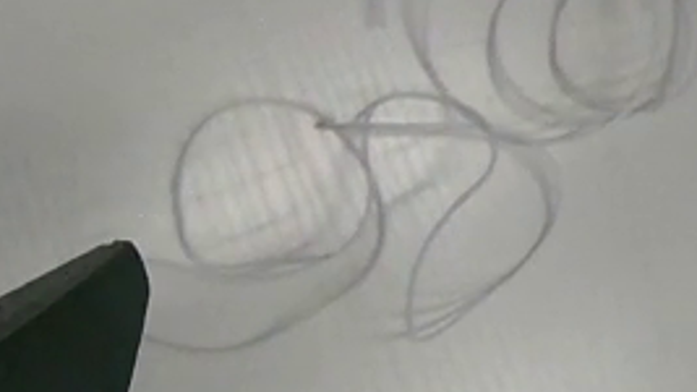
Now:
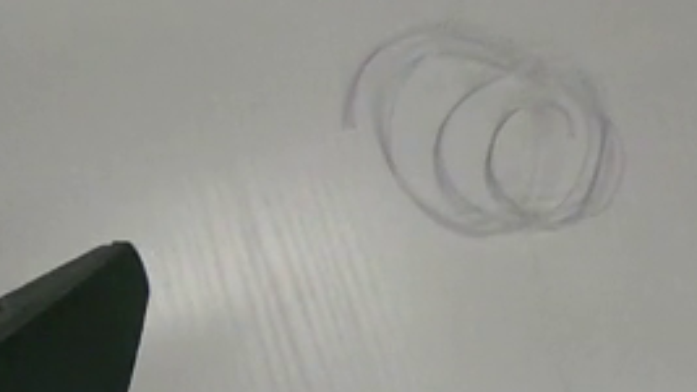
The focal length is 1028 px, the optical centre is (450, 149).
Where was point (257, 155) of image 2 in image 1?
[290, 50]
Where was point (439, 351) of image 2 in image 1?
[509, 256]
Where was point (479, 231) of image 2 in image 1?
[546, 119]
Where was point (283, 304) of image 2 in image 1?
[331, 216]
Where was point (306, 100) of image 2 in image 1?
out of view
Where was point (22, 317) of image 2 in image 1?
on the gripper
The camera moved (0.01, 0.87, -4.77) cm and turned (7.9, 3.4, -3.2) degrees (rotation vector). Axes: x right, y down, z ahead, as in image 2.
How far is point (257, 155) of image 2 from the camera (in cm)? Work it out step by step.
Same point in image 1: (290, 50)
Lens distortion: small
Without the rotation = (290, 50) rotated by (-7.9, -3.4, 3.2) degrees = (230, 181)
Parallax in x = 230 - 257 = -27 px
Pixels from centre = 230 - 450 = -220 px
Depth = (focal length × move right - pixels from centre × move ahead) / parallax = (1028 × 0.01 - (-220) × (-4.77)) / (-27) = (10.28 - 1049.4) / (-27) = -1039.12 / (-27) = 38.5 cm
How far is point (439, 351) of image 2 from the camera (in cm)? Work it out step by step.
Same point in image 1: (509, 256)
Lens distortion: small
Without the rotation = (509, 256) rotated by (-7.9, -3.4, 3.2) degrees = (438, 404)
Parallax in y = 404 - 351 = 53 px
Pixels from centre = 404 - 149 = 255 px
Depth = (focal length × move down - pixels from centre × move ahead) / parallax = (1028 × 0.87 - 255 × (-4.77)) / 53 = (894.36 - (-1216.35)) / 53 = 2110.71 / 53 = 39.8 cm
